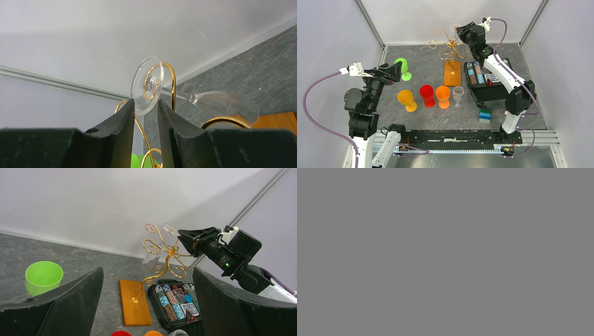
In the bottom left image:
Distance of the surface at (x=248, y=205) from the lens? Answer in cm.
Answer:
It's 90.6 cm away.
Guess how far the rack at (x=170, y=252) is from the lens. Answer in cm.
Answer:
Close to 48.4 cm.
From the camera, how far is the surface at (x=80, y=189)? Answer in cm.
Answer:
About 60.3 cm from the camera.
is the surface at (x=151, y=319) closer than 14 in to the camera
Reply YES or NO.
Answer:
NO.
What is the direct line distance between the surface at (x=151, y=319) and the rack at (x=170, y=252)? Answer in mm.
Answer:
Roughly 341 mm in a straight line.
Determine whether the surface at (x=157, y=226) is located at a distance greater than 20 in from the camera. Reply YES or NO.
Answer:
YES.
